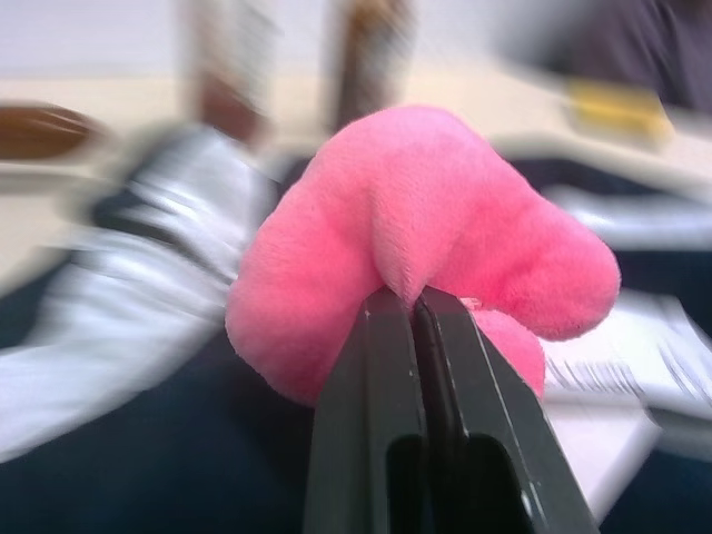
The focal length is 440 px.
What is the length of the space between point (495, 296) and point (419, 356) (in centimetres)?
3.8

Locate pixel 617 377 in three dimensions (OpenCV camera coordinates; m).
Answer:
(0.096, 0.040, 0.160)

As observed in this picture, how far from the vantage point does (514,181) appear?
107 millimetres

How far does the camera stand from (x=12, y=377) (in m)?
0.163

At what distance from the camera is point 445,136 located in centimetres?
10.3

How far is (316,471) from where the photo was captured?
0.056 meters

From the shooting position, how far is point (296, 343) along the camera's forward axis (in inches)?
3.96

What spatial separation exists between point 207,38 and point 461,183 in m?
0.285

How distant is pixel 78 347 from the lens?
176 millimetres

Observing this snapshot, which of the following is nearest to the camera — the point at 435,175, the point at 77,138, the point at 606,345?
the point at 435,175

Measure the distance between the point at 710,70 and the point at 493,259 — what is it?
987mm

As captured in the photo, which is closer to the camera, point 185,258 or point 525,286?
point 525,286

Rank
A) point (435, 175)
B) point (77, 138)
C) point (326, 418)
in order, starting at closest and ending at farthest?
point (326, 418)
point (435, 175)
point (77, 138)

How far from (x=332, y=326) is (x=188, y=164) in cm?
15.1

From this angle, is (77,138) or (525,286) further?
(77,138)

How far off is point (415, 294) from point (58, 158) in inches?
11.15

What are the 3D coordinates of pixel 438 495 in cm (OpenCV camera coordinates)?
(1.2, 3.3, 6.3)

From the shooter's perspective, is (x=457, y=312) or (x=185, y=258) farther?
(x=185, y=258)

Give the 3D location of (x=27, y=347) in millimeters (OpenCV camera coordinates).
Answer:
(-132, 32, 174)

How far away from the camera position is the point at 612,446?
0.138m

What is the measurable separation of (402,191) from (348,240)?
17 millimetres

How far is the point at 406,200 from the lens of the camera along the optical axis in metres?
0.093

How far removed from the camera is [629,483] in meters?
0.129
